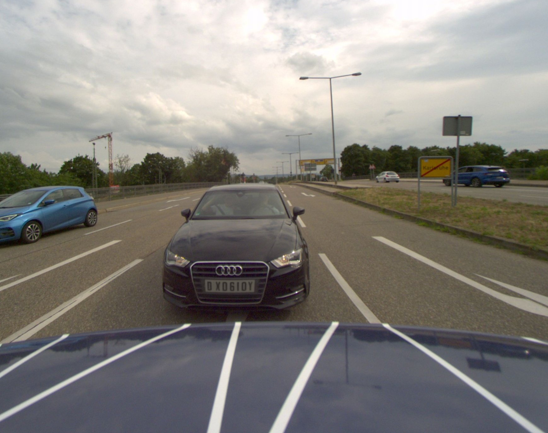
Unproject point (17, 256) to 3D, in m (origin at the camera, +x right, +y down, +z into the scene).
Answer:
(-6.27, 1.00, 6.46)

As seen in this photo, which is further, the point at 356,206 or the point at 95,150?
the point at 95,150

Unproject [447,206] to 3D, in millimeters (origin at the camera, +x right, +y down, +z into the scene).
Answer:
(5943, -443, 10940)

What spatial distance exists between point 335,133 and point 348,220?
60.2ft

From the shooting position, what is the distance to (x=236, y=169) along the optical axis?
73.6 metres

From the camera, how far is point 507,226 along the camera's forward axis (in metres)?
7.68

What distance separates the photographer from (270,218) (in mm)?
5147

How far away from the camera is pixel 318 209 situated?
44.4 ft

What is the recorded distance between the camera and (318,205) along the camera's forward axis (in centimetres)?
1511

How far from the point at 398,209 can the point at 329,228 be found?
3755mm

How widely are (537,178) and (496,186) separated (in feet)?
32.7

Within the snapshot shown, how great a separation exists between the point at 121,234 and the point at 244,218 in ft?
17.3

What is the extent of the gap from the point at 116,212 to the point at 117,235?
728cm

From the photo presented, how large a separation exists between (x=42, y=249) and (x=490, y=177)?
25.7 meters

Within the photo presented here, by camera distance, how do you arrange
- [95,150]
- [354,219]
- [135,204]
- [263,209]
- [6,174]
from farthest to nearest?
1. [6,174]
2. [95,150]
3. [135,204]
4. [354,219]
5. [263,209]

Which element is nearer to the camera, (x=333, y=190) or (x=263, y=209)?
(x=263, y=209)

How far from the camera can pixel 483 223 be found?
26.7 ft

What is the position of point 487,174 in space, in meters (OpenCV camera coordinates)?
(14.57, -3.11, 21.81)

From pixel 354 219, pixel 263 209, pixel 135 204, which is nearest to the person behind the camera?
pixel 263 209

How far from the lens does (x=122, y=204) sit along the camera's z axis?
18.8 m

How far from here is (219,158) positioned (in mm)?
68684

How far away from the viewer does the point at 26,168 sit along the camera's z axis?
207ft

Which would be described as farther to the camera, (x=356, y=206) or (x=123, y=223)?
(x=356, y=206)
